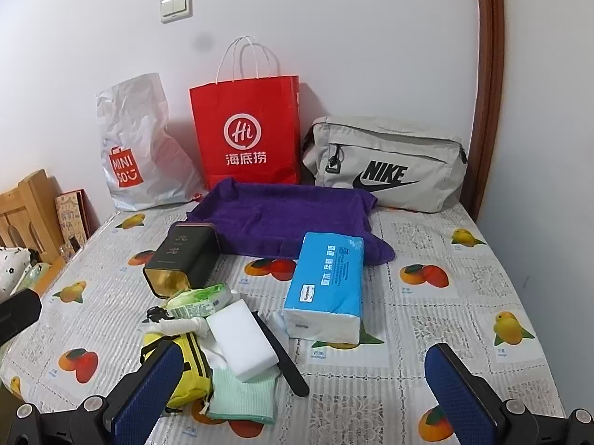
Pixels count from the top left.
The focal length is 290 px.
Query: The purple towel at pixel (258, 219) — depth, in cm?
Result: 56.3
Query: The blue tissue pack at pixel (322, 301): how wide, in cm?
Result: 8.5
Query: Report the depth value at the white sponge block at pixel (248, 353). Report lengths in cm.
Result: 28.2
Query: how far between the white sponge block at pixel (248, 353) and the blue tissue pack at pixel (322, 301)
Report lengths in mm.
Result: 101
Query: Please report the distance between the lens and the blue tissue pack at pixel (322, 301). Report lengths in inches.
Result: 12.6
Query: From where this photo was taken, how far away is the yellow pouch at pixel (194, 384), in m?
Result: 0.258
